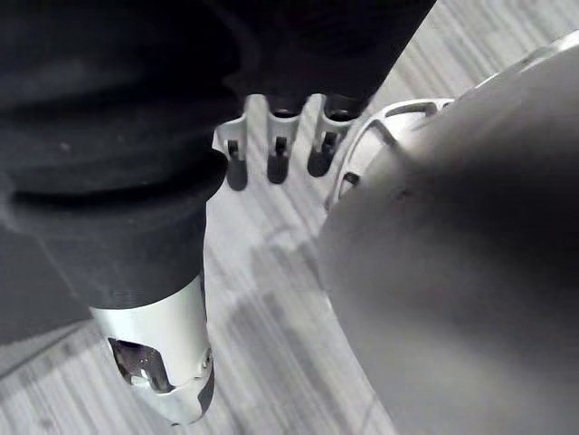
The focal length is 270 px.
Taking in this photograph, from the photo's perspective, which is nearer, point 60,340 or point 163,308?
point 163,308

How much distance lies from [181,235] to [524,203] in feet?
0.302

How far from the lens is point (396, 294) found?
0.104 metres

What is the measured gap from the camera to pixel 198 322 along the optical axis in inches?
3.80

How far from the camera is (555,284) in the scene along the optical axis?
60mm

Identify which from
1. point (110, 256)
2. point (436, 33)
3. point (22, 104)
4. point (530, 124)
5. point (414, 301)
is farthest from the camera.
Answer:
point (436, 33)

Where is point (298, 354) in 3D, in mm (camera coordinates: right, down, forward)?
(34, 266, 572)

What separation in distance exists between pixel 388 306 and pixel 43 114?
0.117 meters

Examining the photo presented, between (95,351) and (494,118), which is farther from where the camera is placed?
(95,351)

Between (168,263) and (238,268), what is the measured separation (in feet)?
1.736

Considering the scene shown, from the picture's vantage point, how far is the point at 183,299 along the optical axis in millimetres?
84

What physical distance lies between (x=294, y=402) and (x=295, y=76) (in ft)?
2.121

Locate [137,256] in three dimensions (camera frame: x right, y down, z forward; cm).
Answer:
(-3.6, 0.7, 6.7)

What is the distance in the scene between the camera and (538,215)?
68mm

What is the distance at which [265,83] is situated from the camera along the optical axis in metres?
0.066

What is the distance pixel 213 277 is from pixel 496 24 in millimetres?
817

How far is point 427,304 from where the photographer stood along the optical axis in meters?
0.093

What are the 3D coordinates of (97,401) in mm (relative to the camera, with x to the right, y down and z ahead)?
(-445, 414, 646)

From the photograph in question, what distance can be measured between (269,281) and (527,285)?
533 millimetres

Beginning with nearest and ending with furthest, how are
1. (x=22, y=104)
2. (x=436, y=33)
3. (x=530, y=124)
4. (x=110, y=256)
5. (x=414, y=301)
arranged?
(x=22, y=104) < (x=110, y=256) < (x=414, y=301) < (x=530, y=124) < (x=436, y=33)

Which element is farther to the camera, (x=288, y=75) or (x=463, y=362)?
(x=463, y=362)

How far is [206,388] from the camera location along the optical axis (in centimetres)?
11.2

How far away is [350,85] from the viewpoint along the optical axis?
78mm
